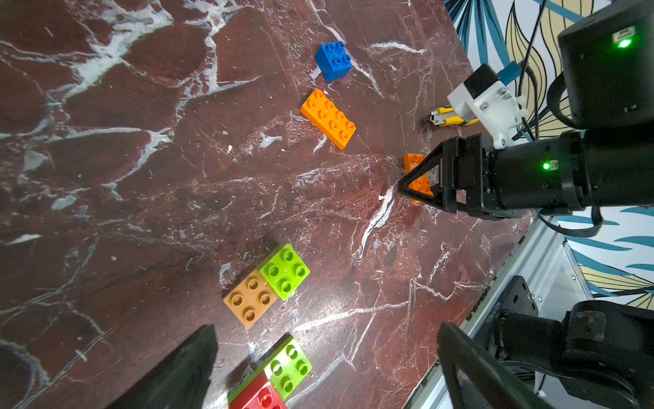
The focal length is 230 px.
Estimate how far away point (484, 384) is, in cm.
6.8
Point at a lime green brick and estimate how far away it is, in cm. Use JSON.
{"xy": [284, 270], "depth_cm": 19.1}
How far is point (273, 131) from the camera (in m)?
0.24
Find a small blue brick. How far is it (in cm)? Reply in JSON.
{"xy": [332, 58], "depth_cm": 26.8}
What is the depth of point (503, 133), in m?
0.23
